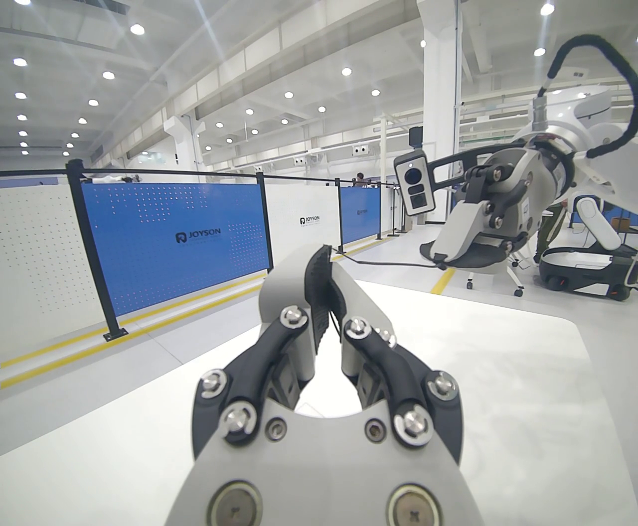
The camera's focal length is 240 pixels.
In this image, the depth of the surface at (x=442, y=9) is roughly two hundred forty-two centimetres.
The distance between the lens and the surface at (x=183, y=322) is one hundred eighty-two centimetres.
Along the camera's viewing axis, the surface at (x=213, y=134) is five hundred forty-nine centimetres out.
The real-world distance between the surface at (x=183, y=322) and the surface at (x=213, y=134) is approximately five hundred twenty-nine centimetres.
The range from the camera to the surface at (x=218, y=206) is two hundred twelve centimetres.
